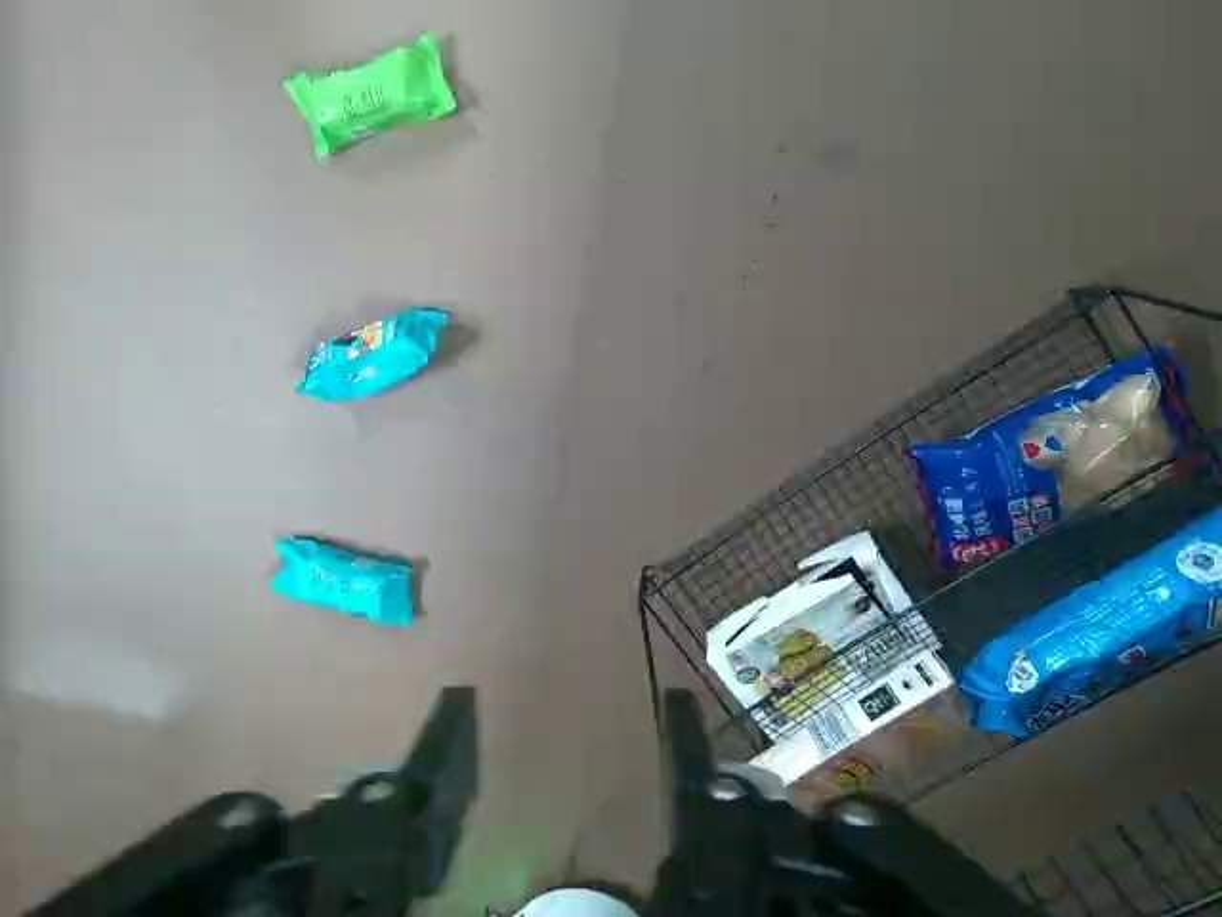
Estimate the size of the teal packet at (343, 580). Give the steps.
Real span ~ 11.6 cm
Edges: (281, 564), (410, 597)
Apparent span = sqrt((410 - 281)**2 + (597 - 564)**2) = 133 px
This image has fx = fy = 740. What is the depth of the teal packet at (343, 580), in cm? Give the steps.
Distance from the camera = focal length * real span / apparent span = 740 * 11.6 / 133 = 64.5 cm
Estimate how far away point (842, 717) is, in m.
0.429
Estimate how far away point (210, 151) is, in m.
0.599
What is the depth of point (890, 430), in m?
0.577
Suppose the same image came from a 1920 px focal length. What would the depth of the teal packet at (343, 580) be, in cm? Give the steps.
Distance from the camera = focal length * real span / apparent span = 1920 * 11.6 / 133 = 167.5 cm
